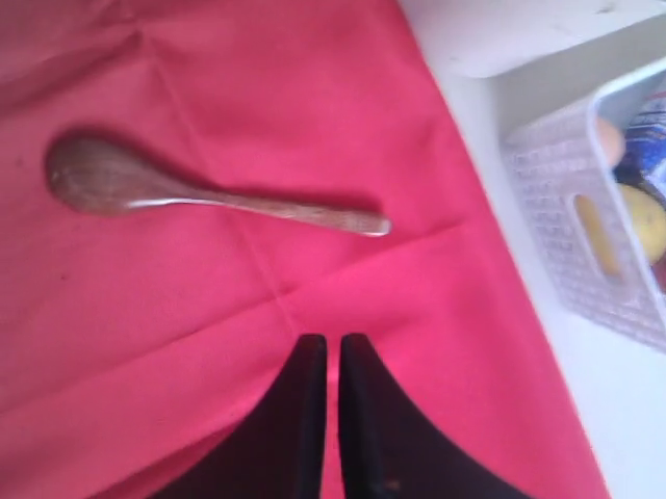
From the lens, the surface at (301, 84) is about 0.281 m away.
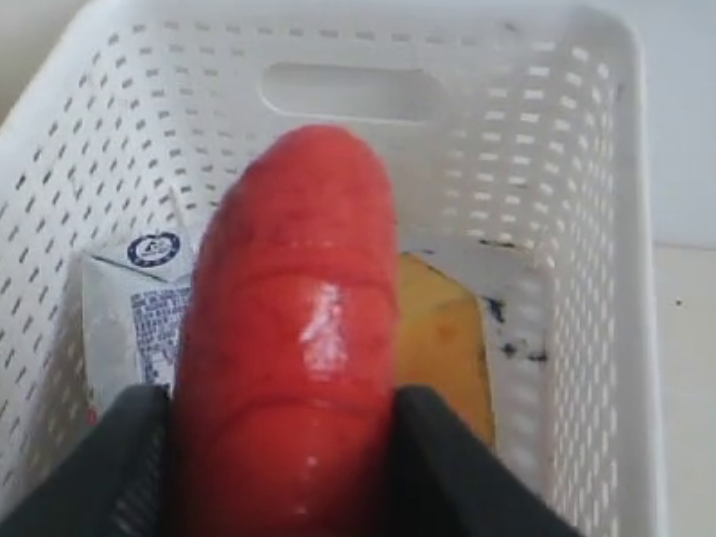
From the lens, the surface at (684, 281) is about 0.278 m away.
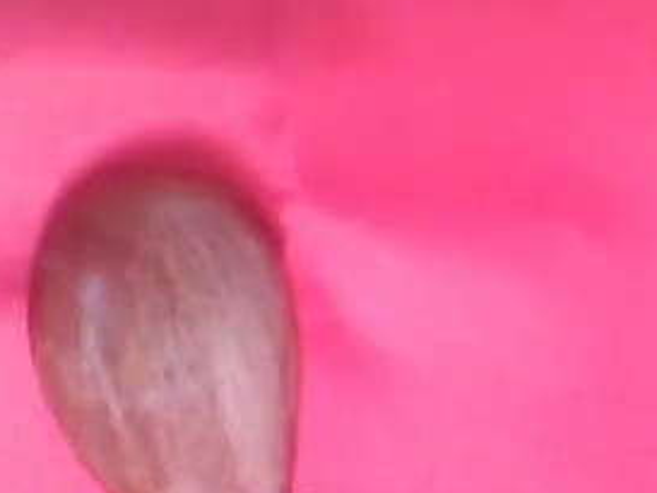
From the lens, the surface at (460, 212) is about 0.190 m away.
